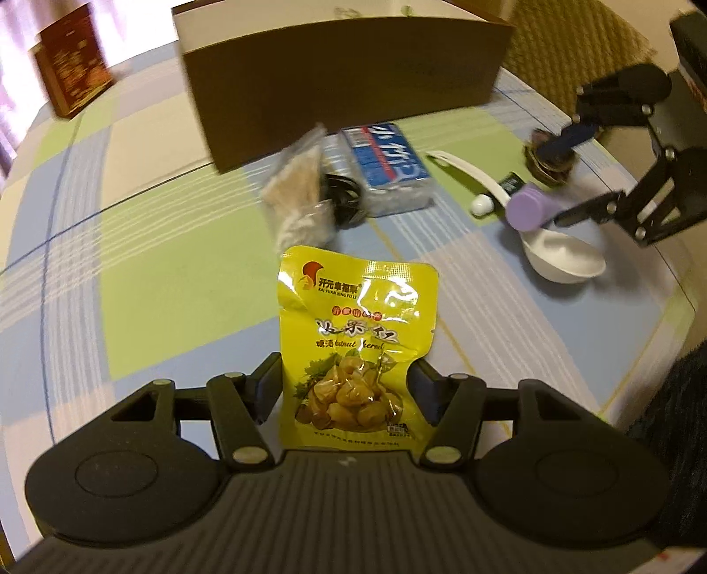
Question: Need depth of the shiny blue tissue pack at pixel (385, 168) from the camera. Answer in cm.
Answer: That's 23.0 cm.

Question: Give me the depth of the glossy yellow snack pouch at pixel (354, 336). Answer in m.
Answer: I'd estimate 0.151 m.

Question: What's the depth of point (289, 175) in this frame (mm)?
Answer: The depth is 219 mm.

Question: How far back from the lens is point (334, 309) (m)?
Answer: Around 0.154 m.

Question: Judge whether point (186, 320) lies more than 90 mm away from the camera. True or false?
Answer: true

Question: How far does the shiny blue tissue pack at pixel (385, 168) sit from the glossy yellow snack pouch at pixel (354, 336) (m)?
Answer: About 0.135 m apart.

